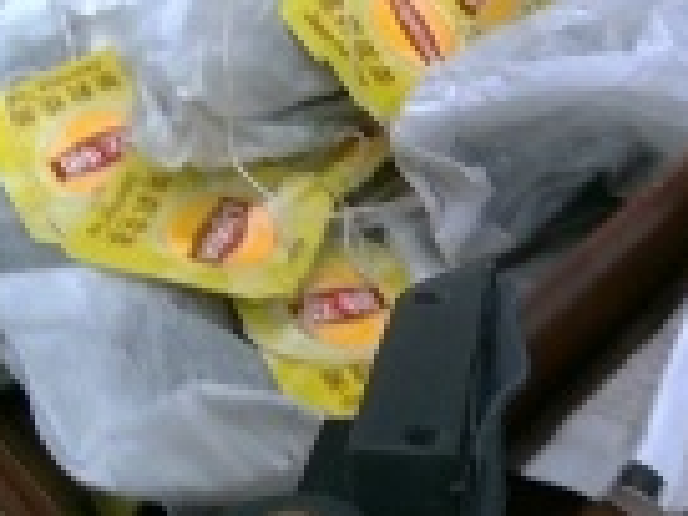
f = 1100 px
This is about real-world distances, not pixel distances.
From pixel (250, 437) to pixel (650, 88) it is 69 millimeters.
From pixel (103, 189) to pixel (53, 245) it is 11 millimeters.
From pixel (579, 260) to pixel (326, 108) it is 48 millimeters.
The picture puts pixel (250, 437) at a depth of 125 millimeters.
